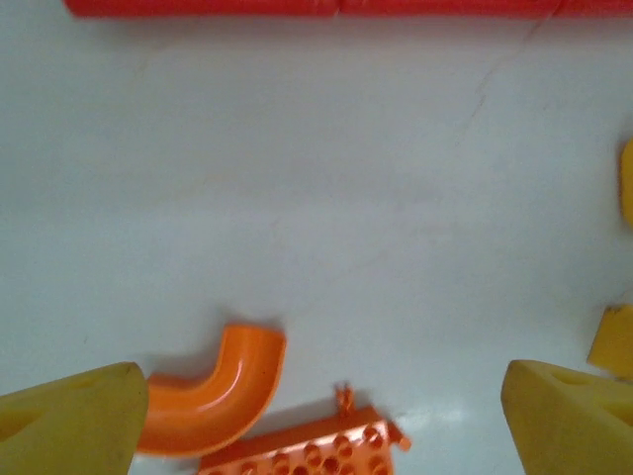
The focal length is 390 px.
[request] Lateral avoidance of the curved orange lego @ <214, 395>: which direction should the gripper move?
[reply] right
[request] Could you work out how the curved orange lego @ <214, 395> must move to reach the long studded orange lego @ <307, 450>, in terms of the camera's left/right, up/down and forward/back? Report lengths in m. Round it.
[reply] right by 0.05 m, down by 0.03 m, forward by 0.00 m
